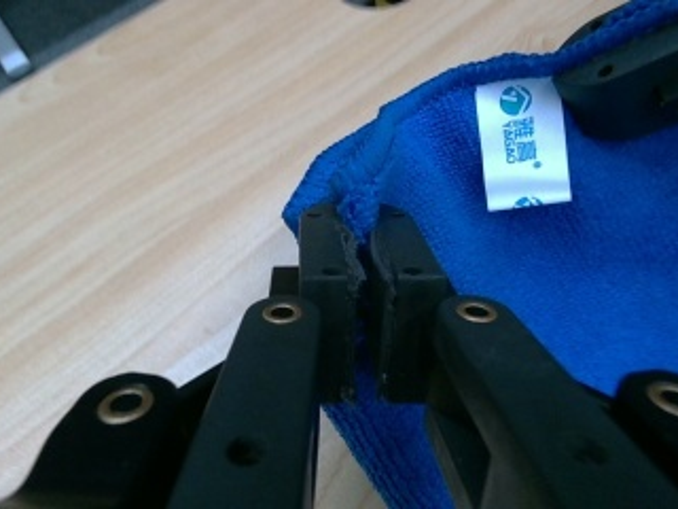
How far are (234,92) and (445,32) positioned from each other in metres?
0.11

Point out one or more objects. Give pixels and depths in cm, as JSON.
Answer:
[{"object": "label", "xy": [520, 145], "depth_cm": 11.0}, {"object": "hem", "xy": [359, 227], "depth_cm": 9.6}]

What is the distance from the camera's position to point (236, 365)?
0.06 m

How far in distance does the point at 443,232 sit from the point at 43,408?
0.14 m

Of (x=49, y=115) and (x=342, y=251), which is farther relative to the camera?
(x=49, y=115)

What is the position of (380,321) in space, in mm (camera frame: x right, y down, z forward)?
(7, 12, 81)

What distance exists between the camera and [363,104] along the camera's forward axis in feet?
0.69

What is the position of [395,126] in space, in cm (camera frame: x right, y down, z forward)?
(1.3, -3.0, 10.9)

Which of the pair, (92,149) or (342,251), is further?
(92,149)

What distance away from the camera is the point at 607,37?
9.9 cm

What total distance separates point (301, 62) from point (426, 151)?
0.14 metres

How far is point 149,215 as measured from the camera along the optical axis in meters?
0.19

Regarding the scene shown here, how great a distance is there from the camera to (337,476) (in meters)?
0.14

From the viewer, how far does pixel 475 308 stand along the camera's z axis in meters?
0.07

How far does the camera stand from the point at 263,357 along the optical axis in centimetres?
6.4

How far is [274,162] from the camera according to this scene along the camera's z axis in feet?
0.65

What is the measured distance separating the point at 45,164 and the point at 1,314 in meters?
0.07

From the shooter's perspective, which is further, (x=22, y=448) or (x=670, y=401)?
(x=22, y=448)
